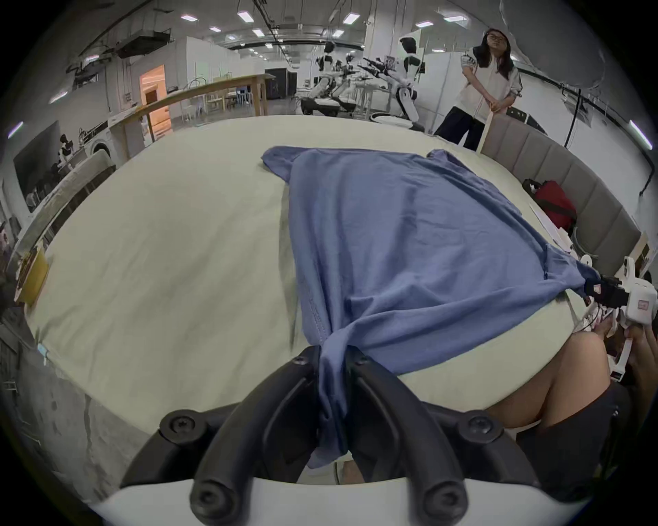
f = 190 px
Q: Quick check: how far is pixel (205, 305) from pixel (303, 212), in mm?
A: 142 millimetres
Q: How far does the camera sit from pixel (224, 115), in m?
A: 3.589 metres
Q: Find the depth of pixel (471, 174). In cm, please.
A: 42.1 centimetres
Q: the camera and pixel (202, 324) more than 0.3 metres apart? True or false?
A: false
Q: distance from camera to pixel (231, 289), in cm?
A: 16.5 centimetres
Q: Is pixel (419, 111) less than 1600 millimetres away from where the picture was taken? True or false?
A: false
